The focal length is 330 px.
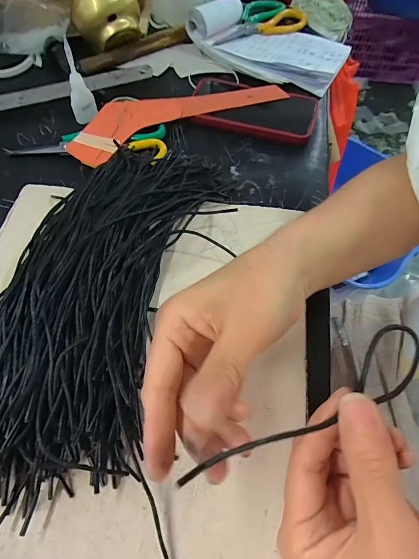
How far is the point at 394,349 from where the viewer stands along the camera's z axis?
36.4 centimetres

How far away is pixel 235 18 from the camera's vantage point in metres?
0.546

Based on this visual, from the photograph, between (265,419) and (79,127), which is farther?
(79,127)

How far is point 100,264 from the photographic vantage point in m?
0.273

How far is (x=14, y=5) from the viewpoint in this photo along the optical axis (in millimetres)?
465

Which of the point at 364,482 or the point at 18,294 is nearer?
the point at 364,482

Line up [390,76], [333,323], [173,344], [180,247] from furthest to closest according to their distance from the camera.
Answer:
[390,76]
[333,323]
[180,247]
[173,344]

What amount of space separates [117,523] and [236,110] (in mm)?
448

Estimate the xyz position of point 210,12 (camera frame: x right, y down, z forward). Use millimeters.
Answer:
(1, -442, 549)

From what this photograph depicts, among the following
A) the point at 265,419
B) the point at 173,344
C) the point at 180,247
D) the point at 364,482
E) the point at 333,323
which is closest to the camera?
the point at 364,482

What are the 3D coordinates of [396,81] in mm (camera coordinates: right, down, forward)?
(1109, -1174, 1958)

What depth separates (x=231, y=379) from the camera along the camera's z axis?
0.146m

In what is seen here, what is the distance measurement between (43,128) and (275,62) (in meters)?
0.332

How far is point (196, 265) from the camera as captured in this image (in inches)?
12.14

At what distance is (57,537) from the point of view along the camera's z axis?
0.211 m

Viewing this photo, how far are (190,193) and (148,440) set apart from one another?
0.761 feet

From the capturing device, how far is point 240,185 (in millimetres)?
384

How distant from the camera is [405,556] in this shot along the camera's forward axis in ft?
0.399

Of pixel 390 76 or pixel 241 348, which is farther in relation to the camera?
pixel 390 76

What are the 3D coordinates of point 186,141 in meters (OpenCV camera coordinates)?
(-0.029, -0.177, 0.423)

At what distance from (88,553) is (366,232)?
0.912 ft

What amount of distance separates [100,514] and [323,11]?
2.424 ft

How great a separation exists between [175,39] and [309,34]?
0.223 meters
